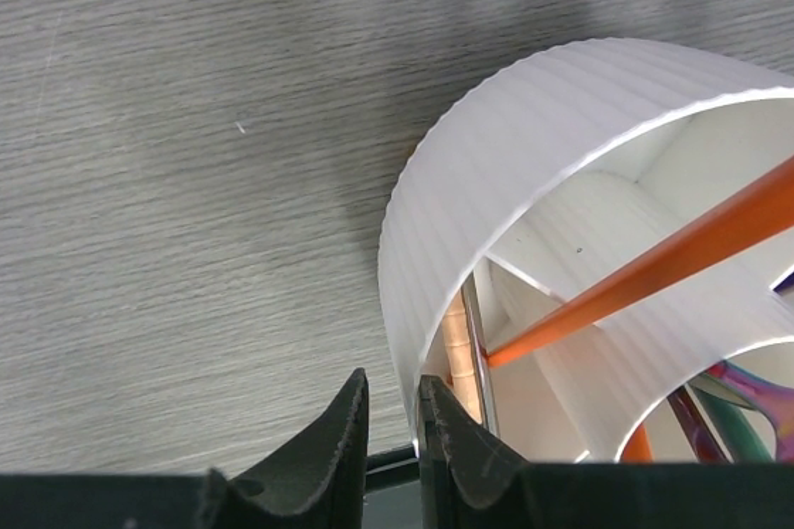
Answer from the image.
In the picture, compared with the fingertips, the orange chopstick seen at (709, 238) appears higher.
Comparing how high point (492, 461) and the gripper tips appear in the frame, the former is lower.
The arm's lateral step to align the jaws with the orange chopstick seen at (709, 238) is 5 cm right.
